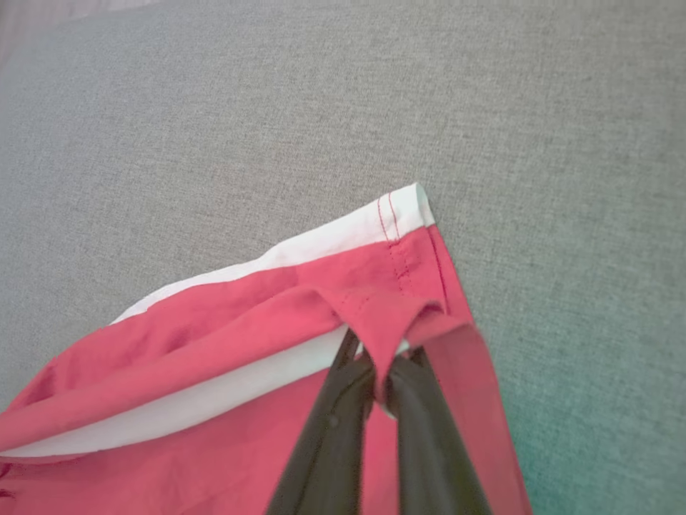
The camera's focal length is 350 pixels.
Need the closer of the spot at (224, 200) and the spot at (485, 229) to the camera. the spot at (485, 229)
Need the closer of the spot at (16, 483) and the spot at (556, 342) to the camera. the spot at (556, 342)
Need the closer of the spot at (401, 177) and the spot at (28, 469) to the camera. the spot at (401, 177)
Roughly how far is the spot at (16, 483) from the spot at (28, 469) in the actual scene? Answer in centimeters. 1.4cm
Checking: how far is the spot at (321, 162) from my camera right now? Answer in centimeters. 18.3cm
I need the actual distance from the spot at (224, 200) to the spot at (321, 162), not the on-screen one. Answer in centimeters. 6.2cm
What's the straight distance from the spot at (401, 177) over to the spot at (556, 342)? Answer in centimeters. 9.4cm
